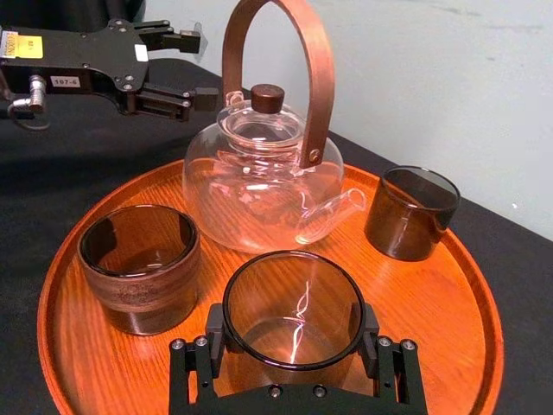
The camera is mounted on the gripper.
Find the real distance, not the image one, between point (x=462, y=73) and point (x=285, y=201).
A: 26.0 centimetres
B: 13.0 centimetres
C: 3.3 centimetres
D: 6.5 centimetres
A: 26.0 centimetres
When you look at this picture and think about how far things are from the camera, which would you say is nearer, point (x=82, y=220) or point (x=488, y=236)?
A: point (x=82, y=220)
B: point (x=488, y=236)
A: point (x=82, y=220)
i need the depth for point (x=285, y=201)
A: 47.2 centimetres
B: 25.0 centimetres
B: 25.0 centimetres
